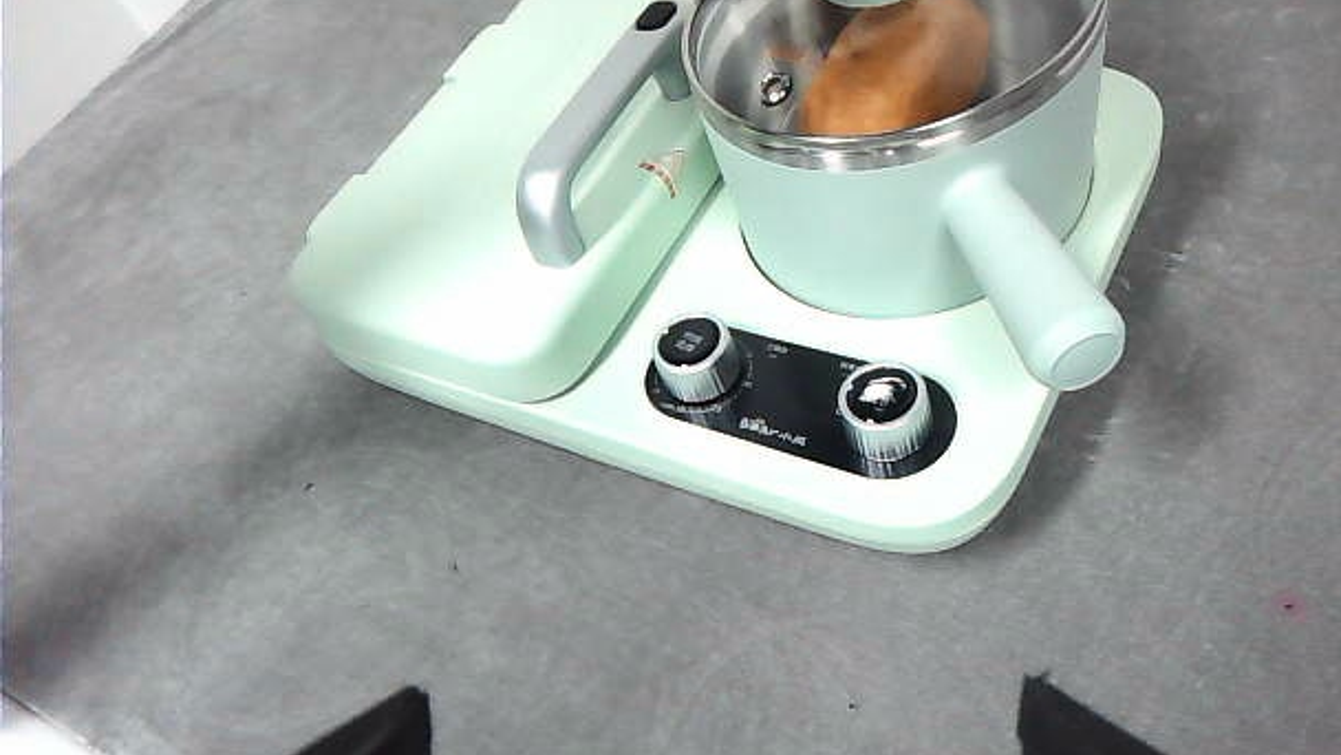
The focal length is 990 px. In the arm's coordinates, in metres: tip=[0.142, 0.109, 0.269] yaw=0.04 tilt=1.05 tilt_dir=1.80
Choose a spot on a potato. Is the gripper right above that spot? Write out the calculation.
Potato: pixel (894, 65)
Going straight down, the gripper lands: below the image
Gap right in the image ≈ 0.033 m
Gap up in the image ≈ 0.294 m
Image right, in the arm's axes = (cos(yaw), sin(yaw)) = (cos(0.04), sin(0.04)) = (0.999, 0.040)
Image up, in the arm's axes = (-sin(yaw), cos(yaw)) = (-0.040, 0.999)
Move = gap right × image right + gap up × image up = 0.033 × (0.999, 0.040) + 0.294 × (-0.040, 0.999) = (0.021, 0.295) m
New position = tip + move = (0.142, 0.109) + (0.021, 0.295) = (0.163, 0.404) m
Distance to move = √(0.021² + 0.295²) = 0.296 m
Lined up (within 0.02 m)? 0.296 ≥ 0.02, so no
